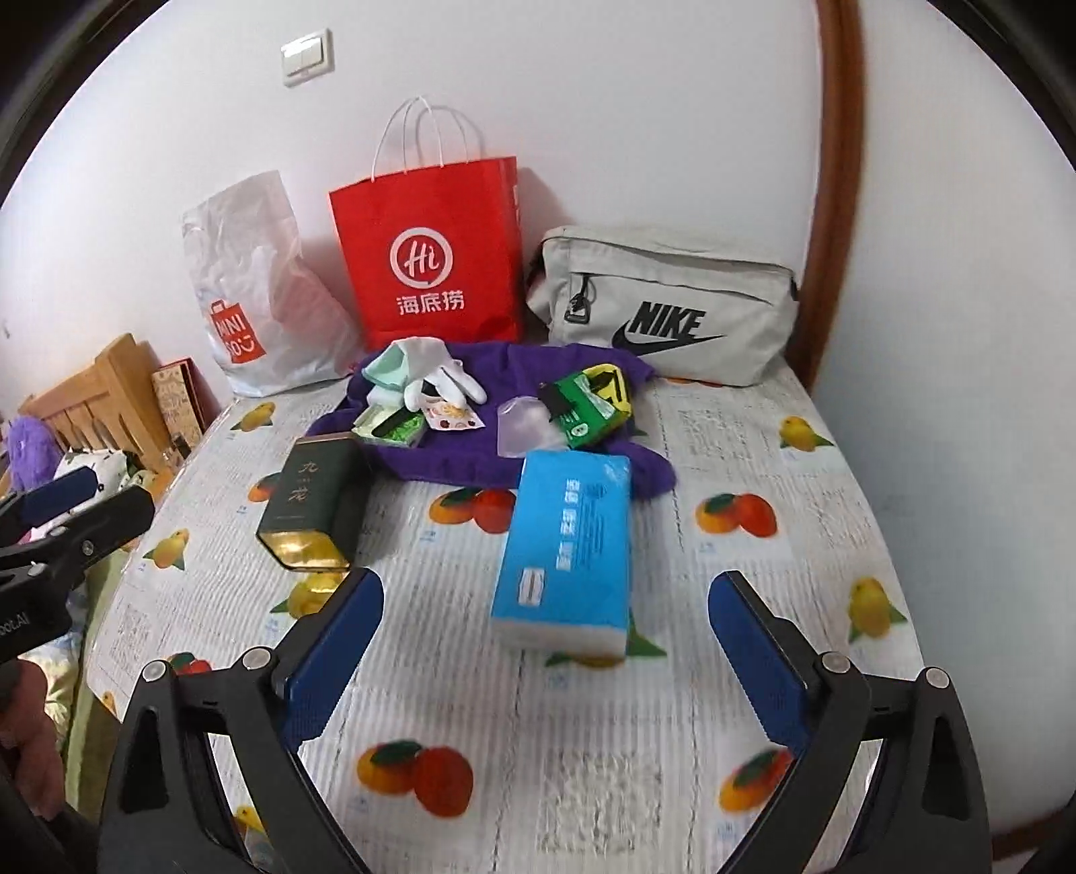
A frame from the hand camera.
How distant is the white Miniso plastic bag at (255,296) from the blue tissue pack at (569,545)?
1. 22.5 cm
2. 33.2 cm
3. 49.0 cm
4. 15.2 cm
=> 3.
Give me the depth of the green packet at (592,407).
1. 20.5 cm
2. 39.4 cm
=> 2.
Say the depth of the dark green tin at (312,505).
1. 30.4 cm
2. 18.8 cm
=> 1.
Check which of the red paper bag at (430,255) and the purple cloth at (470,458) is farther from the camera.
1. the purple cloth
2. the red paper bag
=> 2.
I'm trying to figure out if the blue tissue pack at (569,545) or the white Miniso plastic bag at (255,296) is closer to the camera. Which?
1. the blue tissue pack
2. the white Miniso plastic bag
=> 1.
